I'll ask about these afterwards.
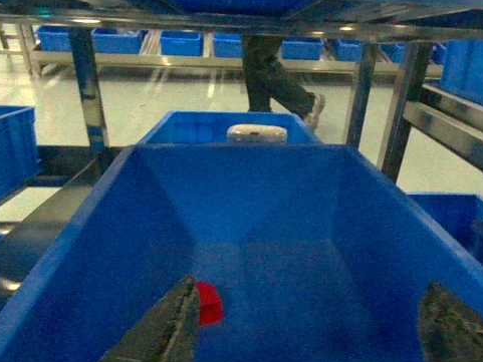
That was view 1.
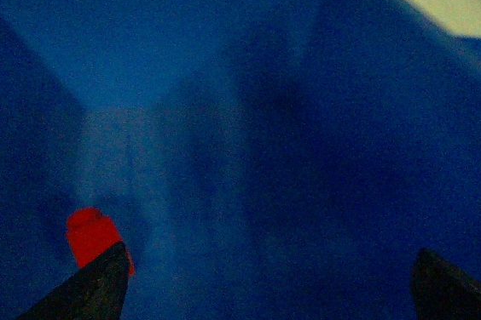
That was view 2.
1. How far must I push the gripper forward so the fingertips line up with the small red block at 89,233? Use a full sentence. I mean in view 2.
The axial distance from the jaws to the small red block at 89,233 is 10.6 centimeters.
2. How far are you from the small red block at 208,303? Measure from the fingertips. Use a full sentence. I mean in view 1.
Measured from the fingertips, the small red block at 208,303 is 40.8 centimeters away.
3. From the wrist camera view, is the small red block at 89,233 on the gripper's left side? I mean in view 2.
Yes.
